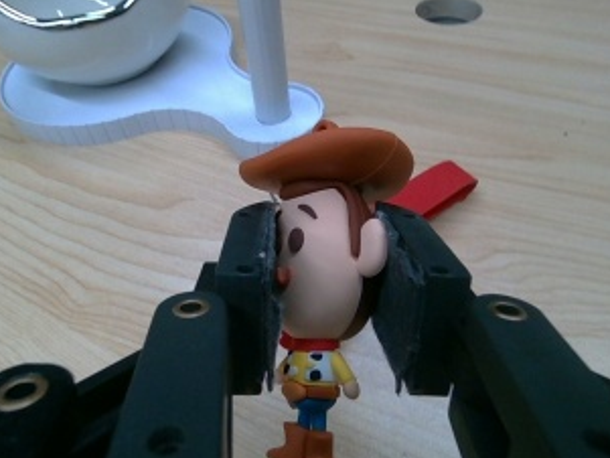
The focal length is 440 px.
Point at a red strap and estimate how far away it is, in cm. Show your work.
Position in the image: (434, 189)
Edge pixels: (421, 172), (443, 208)
Apparent size = √((443 − 421)² + (208 − 172)²) = 42 px
Real size ≈ 2.0 cm
Distance = focal length × real size / apparent size = 440 × 2.0 / 42 = 21.0 cm
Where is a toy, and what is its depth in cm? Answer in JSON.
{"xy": [325, 276], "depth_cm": 8.6}
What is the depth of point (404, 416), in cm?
15.4
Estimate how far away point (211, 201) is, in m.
0.231
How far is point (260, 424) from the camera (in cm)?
15.7
